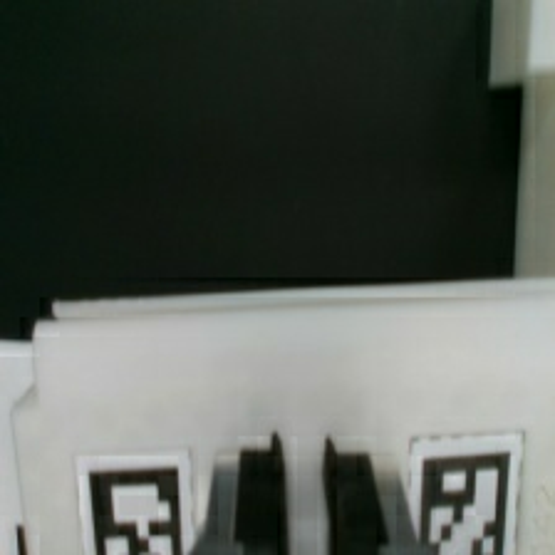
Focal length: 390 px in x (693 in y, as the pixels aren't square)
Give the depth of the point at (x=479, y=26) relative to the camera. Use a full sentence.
The picture puts the point at (x=479, y=26) at a depth of 0.140 metres.

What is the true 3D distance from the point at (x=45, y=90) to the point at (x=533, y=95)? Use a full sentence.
In the real scene, the point at (x=45, y=90) and the point at (x=533, y=95) are separated by 0.186 metres, point to point.

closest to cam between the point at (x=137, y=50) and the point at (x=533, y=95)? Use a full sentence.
Of the point at (x=137, y=50) and the point at (x=533, y=95), nearest the camera position is the point at (x=533, y=95).

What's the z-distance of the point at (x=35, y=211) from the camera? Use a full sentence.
Along the camera's viewing axis, the point at (x=35, y=211) is 0.169 metres out.

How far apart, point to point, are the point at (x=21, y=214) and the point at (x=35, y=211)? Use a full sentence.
The straight-line distance between the point at (x=21, y=214) and the point at (x=35, y=211) is 0.007 metres.

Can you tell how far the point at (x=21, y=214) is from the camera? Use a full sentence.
The estimated depth of the point at (x=21, y=214) from the camera is 0.170 metres.

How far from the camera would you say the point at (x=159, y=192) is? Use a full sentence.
The depth at the point at (x=159, y=192) is 0.161 metres.

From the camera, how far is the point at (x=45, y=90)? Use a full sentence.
By my estimate, the point at (x=45, y=90) is 0.163 metres from the camera.

